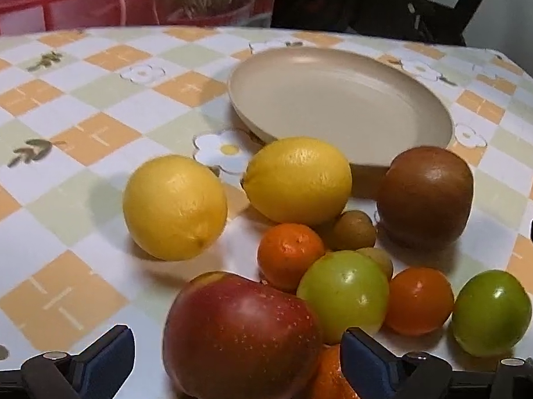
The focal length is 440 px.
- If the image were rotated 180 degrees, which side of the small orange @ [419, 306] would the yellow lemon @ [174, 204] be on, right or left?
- right
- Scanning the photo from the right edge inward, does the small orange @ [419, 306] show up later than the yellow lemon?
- no
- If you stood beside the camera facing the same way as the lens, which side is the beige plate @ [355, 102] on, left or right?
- right
